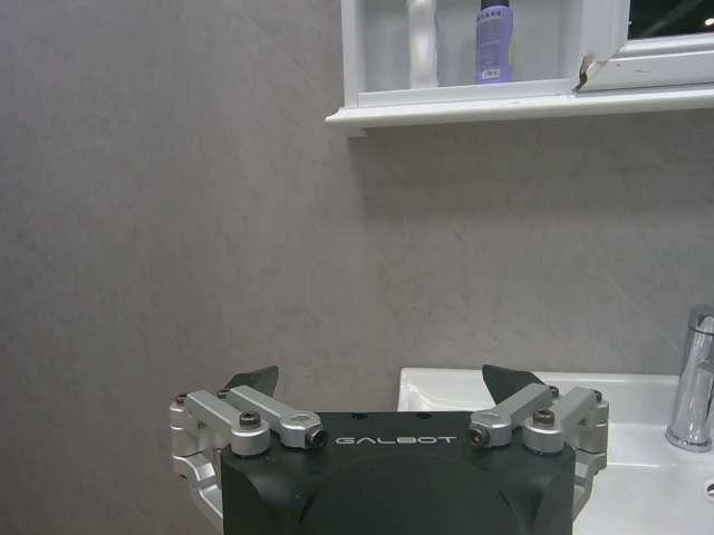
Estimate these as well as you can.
<question>Which is further off, the spot at (202, 98) or the washbasin near (647, 447)?</question>
<answer>The spot at (202, 98).</answer>
<question>The spot at (267, 118) is less than 30 centimetres from camera, true?</question>
<answer>No.</answer>
<question>camera to the spot at (141, 383) distance pls
Measure in centimeters. Roughly is fine. Say it as you would aloud.</question>
<answer>Eighty centimetres.</answer>
<question>Tell me the distance from the viewpoint to the spot at (370, 162). Measure in centimeters. Roughly is fine. Say it as you would aloud.</question>
<answer>Sixty-six centimetres.</answer>
<question>What is the depth value of the spot at (90, 509), in centimeters? Roughly is fine. Say it as you would aloud.</question>
<answer>Eighty-eight centimetres.</answer>
<question>Say the depth of the spot at (59, 255). Measure in centimeters. Roughly is fine. Say it as you would aloud.</question>
<answer>Seventy-eight centimetres.</answer>
